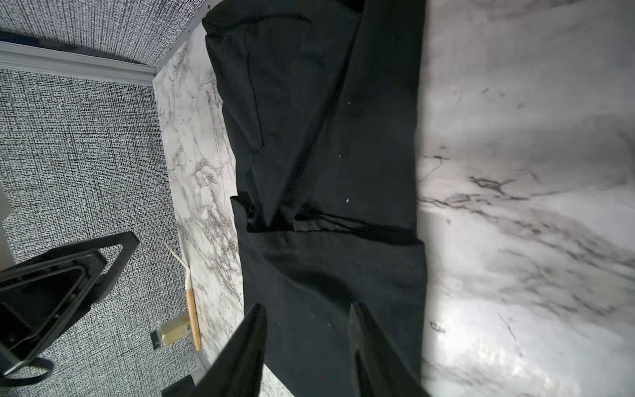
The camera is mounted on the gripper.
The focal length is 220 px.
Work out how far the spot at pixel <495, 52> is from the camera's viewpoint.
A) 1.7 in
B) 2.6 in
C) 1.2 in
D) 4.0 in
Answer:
D
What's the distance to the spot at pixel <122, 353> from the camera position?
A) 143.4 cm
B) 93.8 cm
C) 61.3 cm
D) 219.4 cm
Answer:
C
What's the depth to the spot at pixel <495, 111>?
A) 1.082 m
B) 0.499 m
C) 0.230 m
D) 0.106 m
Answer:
D
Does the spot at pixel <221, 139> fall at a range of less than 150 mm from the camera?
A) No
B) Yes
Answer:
A
